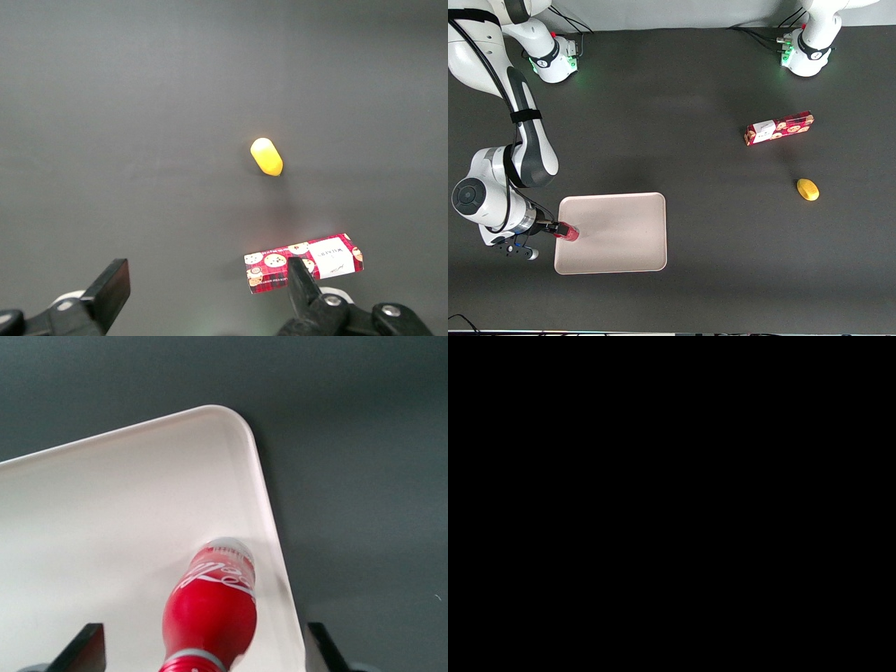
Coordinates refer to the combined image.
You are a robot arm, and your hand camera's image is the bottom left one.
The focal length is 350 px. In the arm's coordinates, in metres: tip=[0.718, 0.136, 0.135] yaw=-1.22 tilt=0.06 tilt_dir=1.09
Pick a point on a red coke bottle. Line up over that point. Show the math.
Red coke bottle: at (208, 642)
Spot straight below the gripper: (201, 629)
Error right in the image ≈ 0.004 m
Error up in the image ≈ 0.001 m
Image right, in the arm's axes = (cos(yaw), sin(yaw)) = (cos(-1.22), sin(-1.22)) = (0.344, -0.939)
Image up, in the arm's axes = (-sin(yaw), cos(yaw)) = (0.939, 0.344)
Move = error right × image right + error up × image up = 0.004 × (0.344, -0.939) + 0.001 × (0.939, 0.344) = (0.002, -0.003) m
New position = tip + move = (0.718, 0.136) + (0.002, -0.003) = (0.720, 0.133) m
Length of the move = √(0.002² + (-0.003)²) = 0.004 m
Lined up before moving (within 0.02 m)? 0.004 < 0.02, so yes
